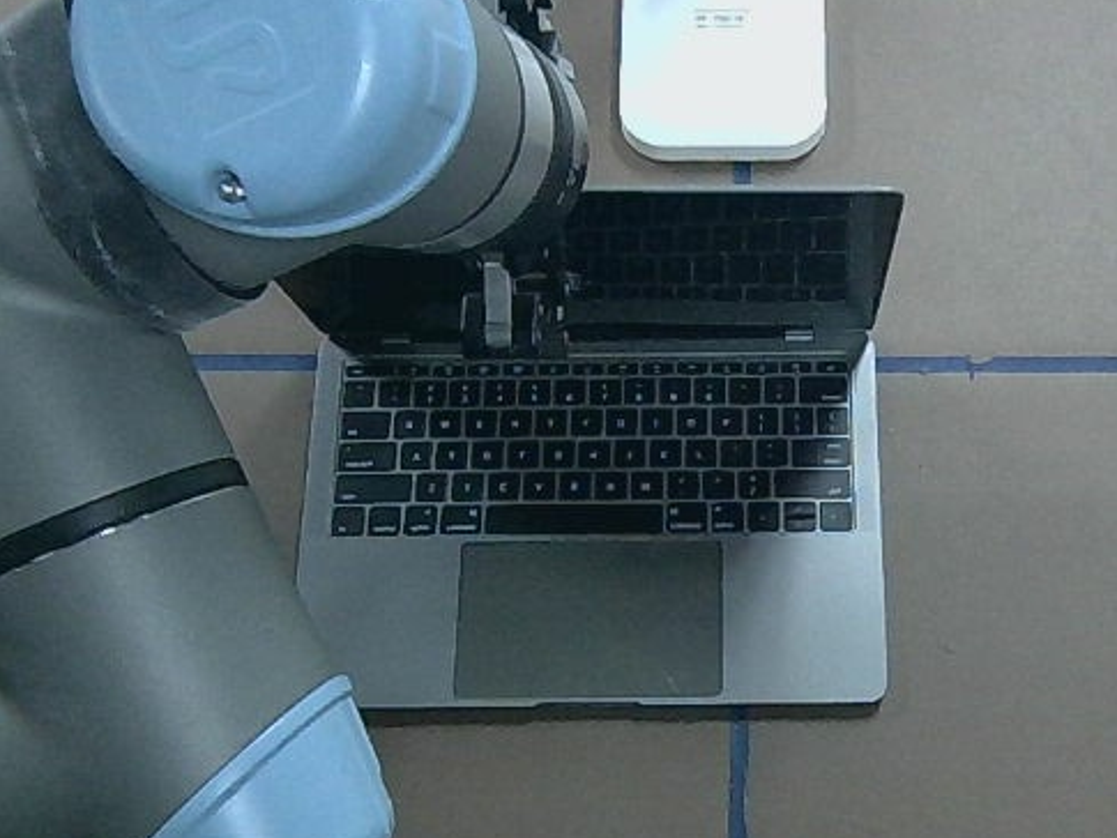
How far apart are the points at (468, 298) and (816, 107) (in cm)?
43.5
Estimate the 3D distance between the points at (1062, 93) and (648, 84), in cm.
24.8
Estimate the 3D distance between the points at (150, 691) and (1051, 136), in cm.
70.8
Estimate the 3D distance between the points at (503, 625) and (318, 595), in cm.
9.8
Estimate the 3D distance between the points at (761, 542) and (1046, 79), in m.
0.348
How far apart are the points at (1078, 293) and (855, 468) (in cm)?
17.4
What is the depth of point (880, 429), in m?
0.884
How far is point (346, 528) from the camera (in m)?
0.854
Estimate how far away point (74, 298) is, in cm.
37.3
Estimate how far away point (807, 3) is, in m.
0.965
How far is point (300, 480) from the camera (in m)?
0.865
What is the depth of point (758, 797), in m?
0.813
